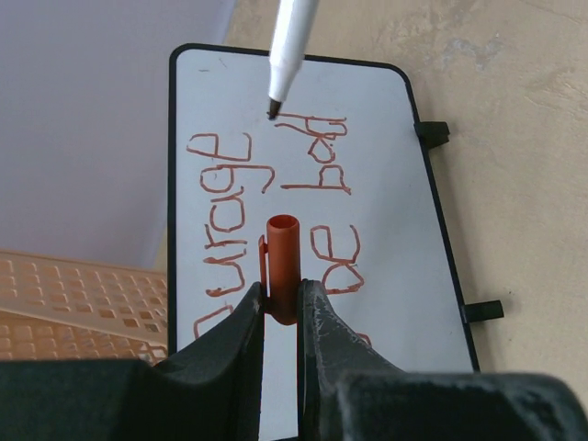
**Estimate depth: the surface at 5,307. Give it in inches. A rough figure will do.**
about 13in

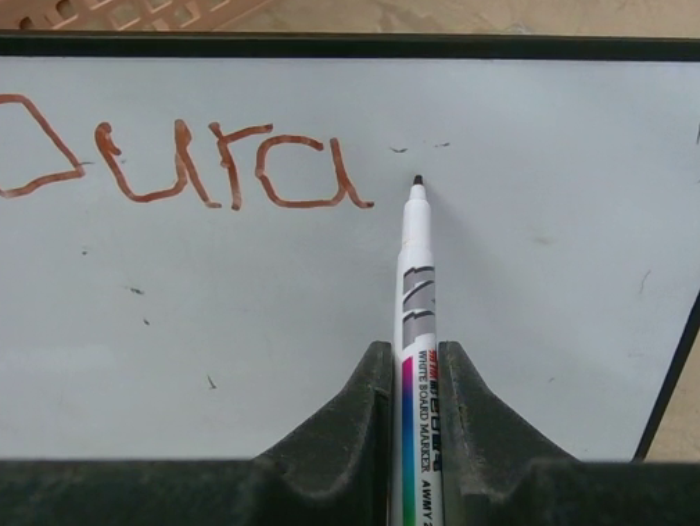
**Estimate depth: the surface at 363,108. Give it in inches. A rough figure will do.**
about 7in

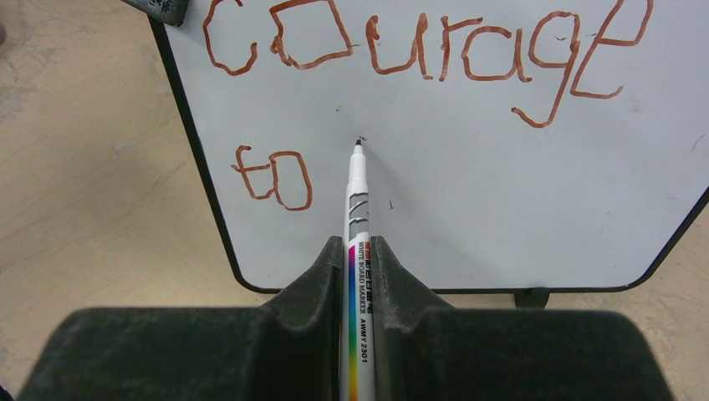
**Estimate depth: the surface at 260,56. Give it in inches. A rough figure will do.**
about 6in

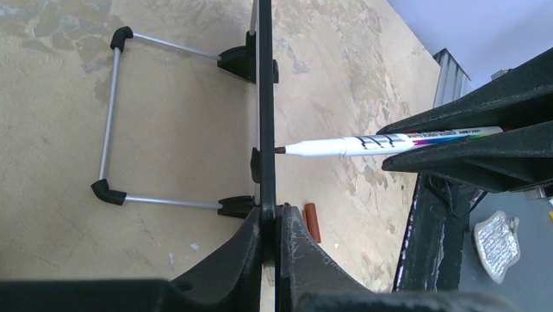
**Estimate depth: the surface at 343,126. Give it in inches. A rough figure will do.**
about 19in

